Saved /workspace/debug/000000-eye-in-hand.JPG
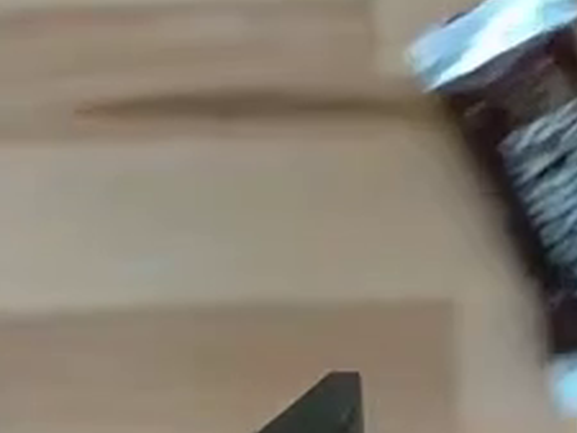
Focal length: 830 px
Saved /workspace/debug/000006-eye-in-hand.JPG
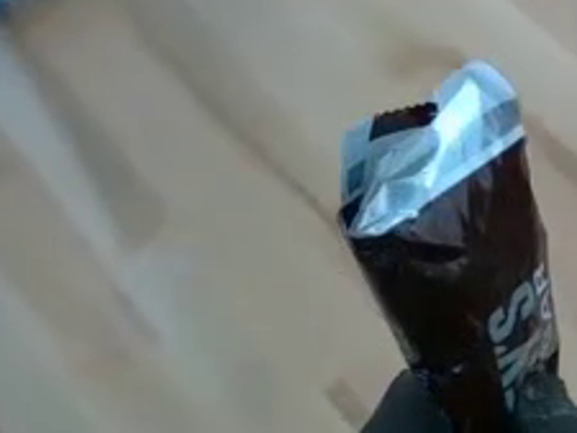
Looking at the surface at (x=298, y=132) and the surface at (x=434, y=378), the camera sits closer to the surface at (x=434, y=378).
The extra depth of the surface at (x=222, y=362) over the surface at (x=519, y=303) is 12.4 in.
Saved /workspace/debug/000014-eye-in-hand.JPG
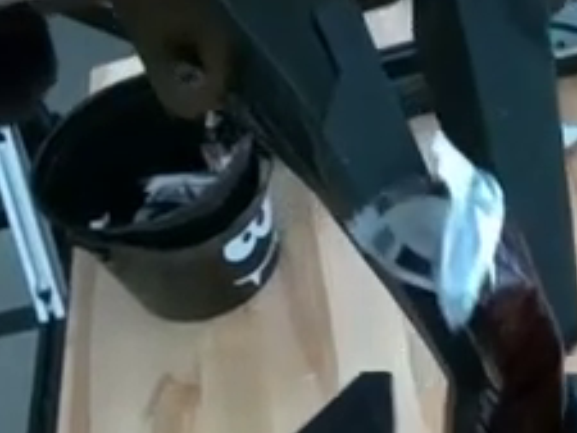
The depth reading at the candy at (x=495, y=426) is 3.6 in.
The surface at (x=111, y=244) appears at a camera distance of 20.1 in.
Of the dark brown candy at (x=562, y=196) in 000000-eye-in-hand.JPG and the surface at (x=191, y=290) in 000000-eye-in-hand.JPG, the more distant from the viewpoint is the surface at (x=191, y=290) in 000000-eye-in-hand.JPG.
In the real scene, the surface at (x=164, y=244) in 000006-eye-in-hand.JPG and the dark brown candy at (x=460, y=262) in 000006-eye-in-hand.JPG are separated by 14.6 in, point to point.
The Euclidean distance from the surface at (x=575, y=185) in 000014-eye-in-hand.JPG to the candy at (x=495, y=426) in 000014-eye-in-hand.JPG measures 20.4 in.
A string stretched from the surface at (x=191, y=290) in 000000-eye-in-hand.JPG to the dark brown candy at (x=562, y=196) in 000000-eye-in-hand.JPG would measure 3.0 in.
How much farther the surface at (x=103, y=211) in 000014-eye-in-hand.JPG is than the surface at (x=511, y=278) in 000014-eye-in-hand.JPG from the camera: 20.1 in.
